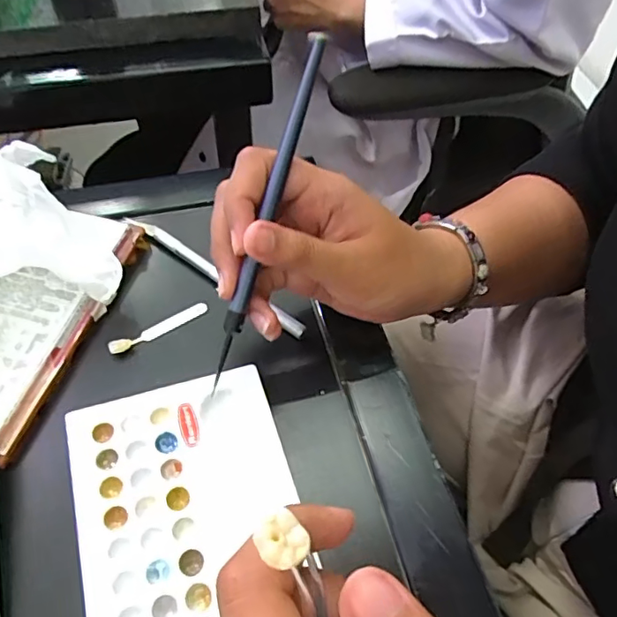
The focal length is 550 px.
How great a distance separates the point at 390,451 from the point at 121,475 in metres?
0.12

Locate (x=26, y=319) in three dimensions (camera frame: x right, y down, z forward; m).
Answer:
(-0.146, 0.007, 0.281)

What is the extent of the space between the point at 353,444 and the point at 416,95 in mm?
425

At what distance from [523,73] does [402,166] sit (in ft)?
0.59

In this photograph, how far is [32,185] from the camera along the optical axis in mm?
288

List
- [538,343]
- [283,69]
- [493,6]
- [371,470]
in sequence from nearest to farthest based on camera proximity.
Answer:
[371,470] → [538,343] → [493,6] → [283,69]

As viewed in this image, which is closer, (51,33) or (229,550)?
(229,550)

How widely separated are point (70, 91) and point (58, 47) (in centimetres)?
3.3

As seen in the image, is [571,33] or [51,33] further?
[571,33]

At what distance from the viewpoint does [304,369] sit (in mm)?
289

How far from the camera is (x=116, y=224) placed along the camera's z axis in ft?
1.06

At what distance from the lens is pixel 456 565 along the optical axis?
0.23m

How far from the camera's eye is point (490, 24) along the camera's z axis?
1.679ft

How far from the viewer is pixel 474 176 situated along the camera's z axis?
75.6cm

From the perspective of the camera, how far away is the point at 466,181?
756 mm

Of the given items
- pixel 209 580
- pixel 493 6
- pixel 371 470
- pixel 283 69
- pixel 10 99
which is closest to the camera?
pixel 209 580

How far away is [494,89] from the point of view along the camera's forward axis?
570mm

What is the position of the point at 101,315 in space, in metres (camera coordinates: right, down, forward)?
(-0.114, 0.005, 0.301)

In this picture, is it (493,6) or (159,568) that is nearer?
(159,568)

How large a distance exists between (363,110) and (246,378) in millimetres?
396

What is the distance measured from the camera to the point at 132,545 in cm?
22.3

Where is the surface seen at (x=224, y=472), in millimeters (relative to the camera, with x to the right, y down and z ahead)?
(-38, 75, 245)

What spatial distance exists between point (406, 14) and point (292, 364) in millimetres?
419
